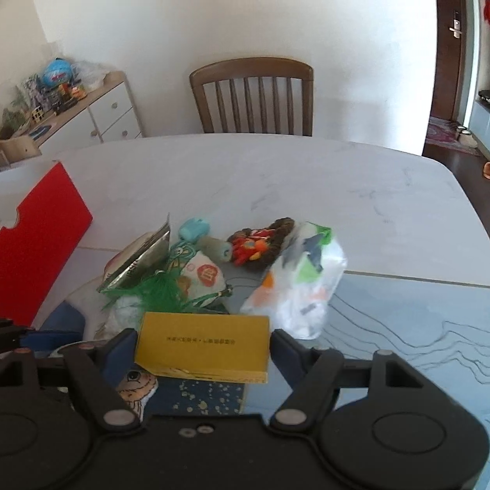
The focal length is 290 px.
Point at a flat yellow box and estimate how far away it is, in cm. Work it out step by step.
Pixel: (205, 345)
Opposite edges: (200, 380), (204, 313)
Size in the image = sqrt((204 - 200)^2 + (380 - 313)^2) = 67 px
True size ≈ 3.2 cm
Distance from the camera = focal length * true size / size in the image = 290 * 3.2 / 67 = 13.9 cm
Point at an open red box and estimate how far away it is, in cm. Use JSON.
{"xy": [25, 254], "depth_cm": 29.8}
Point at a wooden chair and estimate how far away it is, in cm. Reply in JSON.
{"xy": [251, 98], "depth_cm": 98.4}
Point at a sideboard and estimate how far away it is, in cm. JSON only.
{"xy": [95, 113], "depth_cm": 92.8}
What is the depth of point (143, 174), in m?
0.469
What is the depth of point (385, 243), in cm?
29.0
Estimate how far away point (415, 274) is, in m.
0.256
